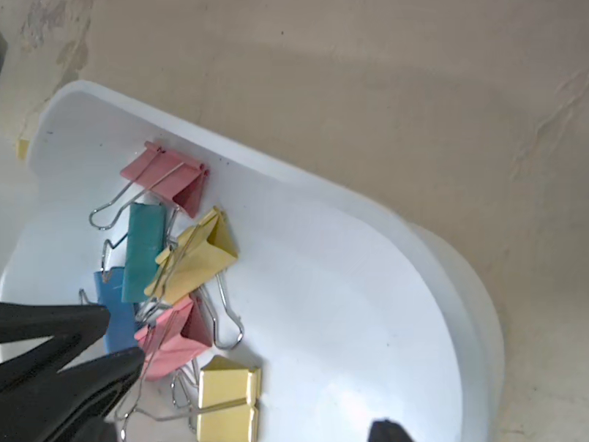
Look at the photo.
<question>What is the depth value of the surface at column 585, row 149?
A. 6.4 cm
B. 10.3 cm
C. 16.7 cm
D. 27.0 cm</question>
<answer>C</answer>
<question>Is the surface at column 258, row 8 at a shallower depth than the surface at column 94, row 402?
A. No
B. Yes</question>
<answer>A</answer>
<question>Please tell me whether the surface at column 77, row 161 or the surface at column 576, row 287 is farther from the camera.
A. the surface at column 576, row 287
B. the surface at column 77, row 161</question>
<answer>B</answer>
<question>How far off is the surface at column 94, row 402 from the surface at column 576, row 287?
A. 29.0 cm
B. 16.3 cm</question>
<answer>B</answer>
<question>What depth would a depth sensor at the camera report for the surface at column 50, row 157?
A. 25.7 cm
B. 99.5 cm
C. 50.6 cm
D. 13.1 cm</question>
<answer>A</answer>
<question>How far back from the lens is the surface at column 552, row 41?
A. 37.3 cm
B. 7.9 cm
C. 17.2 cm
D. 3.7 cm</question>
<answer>C</answer>
